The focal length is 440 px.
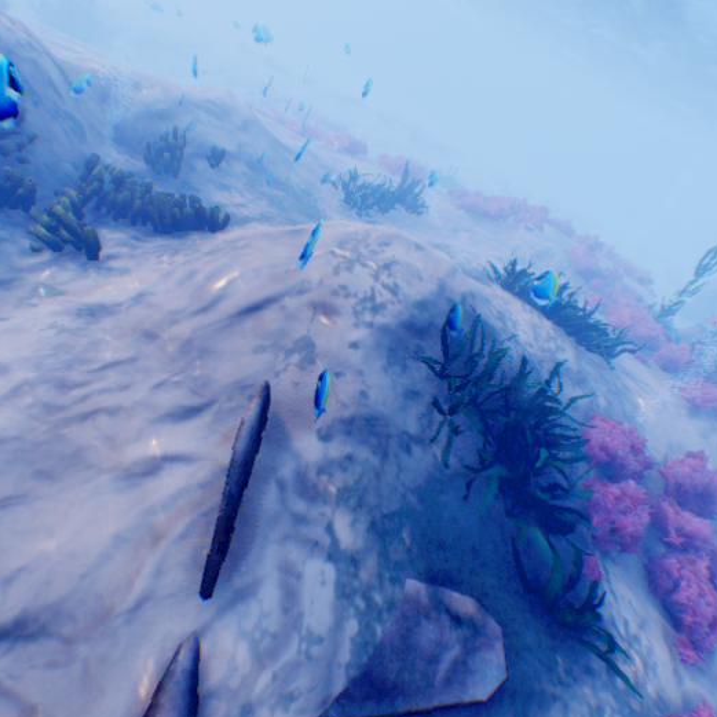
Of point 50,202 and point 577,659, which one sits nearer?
point 577,659

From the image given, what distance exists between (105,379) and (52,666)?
2.66 meters

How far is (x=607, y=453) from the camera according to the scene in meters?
7.15

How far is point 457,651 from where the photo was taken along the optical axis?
3858mm

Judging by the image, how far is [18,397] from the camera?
436cm

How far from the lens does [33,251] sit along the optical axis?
6510 mm

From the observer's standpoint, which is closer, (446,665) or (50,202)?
(446,665)

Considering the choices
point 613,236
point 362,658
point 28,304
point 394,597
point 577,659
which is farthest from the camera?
point 613,236

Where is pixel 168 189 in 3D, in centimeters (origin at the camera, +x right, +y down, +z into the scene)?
(-420, -372, 977)

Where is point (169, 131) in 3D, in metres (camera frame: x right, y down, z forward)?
(-4.53, -5.43, 10.67)

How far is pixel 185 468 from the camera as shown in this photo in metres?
4.02

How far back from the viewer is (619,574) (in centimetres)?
591

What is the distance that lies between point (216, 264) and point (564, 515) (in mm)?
5623

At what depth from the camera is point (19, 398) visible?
4350 mm

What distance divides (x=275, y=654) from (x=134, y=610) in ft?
3.78

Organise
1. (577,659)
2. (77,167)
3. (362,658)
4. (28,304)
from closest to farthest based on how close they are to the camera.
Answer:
(362,658), (577,659), (28,304), (77,167)

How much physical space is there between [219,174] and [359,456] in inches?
363

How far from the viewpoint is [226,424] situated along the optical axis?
14.6ft

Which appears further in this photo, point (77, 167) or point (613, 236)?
point (613, 236)

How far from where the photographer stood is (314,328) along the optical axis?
5.33 metres

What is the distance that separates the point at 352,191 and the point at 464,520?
12.5 m

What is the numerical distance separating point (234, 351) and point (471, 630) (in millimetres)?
3739

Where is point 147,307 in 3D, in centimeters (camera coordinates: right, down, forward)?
(-279, -67, 580)
